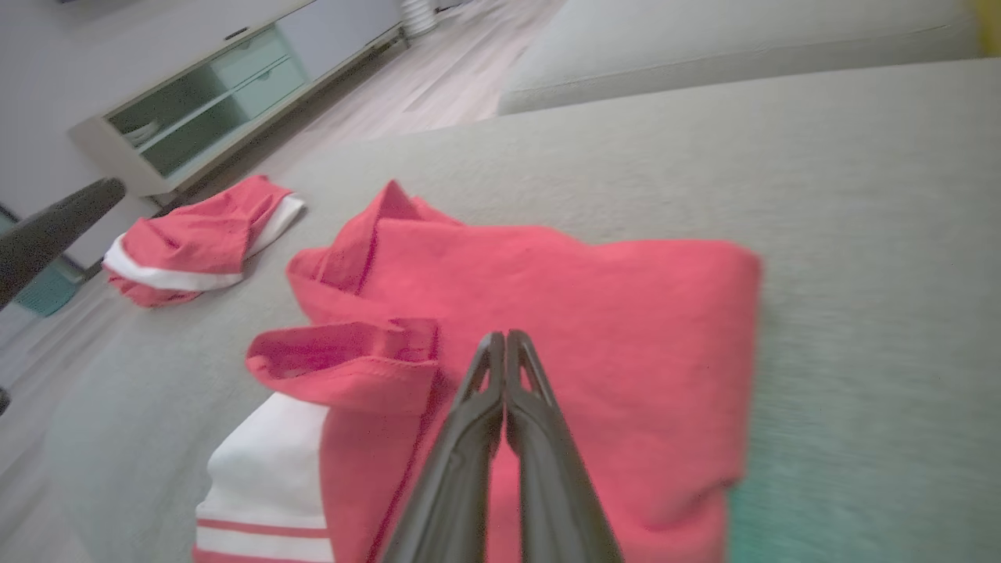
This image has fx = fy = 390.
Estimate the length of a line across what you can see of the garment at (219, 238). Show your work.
Physical size ≈ 19.0 cm
Edge pixels: (109, 280), (301, 208)
Size in the image = √((301 - 109)² + (280 - 208)²) = 205 px
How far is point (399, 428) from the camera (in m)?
0.14
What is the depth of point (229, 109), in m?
1.87
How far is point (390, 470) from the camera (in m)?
0.13
